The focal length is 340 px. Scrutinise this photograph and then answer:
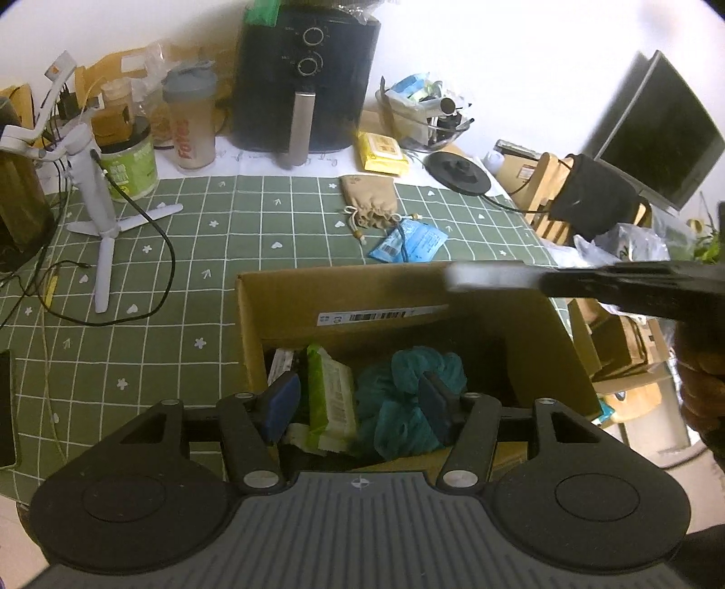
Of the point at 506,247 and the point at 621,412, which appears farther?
the point at 621,412

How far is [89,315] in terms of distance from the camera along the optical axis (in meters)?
0.331

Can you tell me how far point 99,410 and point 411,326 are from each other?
35.5 cm

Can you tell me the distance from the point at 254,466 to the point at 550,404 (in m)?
0.080

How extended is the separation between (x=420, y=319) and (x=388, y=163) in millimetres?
393

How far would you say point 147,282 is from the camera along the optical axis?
379 mm

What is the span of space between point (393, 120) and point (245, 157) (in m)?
0.314

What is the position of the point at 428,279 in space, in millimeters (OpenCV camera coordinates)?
(56, -19, 269)

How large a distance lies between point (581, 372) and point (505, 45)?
96.5 centimetres

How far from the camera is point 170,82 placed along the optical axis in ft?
1.202

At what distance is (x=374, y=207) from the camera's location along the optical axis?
520mm

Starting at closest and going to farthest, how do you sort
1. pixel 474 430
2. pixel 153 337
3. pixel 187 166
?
1. pixel 474 430
2. pixel 153 337
3. pixel 187 166

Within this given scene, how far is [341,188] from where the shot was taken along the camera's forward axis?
1.850ft

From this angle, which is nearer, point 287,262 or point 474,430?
point 474,430

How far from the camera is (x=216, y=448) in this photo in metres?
0.294

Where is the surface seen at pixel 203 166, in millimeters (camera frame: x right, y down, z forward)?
(-273, -237, 507)

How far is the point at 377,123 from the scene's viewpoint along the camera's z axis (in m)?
0.732

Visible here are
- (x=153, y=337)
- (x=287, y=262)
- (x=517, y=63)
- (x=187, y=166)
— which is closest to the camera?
(x=153, y=337)

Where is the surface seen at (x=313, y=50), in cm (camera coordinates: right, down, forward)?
(-7.3, -39.6, 41.9)

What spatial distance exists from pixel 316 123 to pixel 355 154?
0.121 meters

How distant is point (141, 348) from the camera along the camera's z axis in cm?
33.1

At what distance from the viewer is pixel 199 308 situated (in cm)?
37.9
